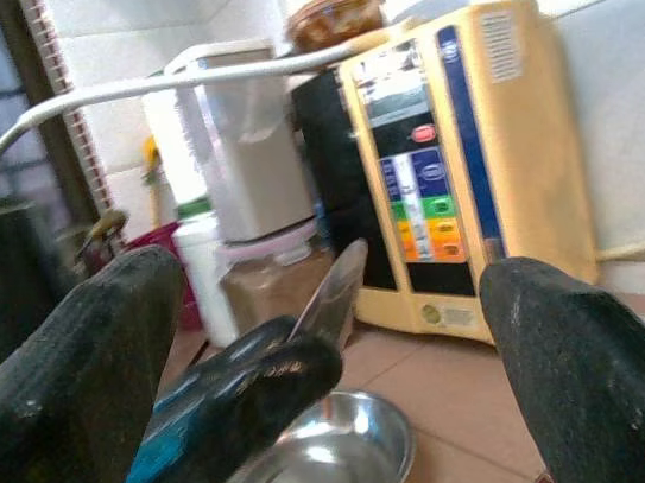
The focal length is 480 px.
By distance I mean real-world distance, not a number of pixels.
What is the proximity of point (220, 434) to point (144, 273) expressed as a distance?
2.43 inches

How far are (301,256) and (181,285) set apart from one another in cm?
38.1

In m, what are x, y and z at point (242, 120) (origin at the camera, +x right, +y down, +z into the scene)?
(-0.083, -0.126, 0.494)

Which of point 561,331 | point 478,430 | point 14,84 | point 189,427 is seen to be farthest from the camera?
point 14,84

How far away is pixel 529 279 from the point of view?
0.085 m

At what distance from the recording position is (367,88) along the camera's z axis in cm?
40.9

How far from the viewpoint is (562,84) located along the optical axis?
0.405 metres

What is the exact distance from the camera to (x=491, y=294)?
97 millimetres

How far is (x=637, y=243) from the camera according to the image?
1.463 feet

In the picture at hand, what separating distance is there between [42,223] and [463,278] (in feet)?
1.231

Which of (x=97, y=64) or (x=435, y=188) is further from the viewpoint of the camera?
(x=97, y=64)

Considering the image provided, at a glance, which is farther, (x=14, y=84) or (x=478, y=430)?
(x=14, y=84)

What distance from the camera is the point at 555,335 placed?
0.074m

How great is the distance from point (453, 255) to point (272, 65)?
23.3cm

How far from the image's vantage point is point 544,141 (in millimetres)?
376

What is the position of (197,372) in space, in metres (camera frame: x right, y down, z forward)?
(-0.038, 0.040, 0.143)

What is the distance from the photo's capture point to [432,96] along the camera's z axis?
36.6 cm

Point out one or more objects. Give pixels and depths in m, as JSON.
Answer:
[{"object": "small steel bowl", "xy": [321, 465], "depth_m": 0.351}]
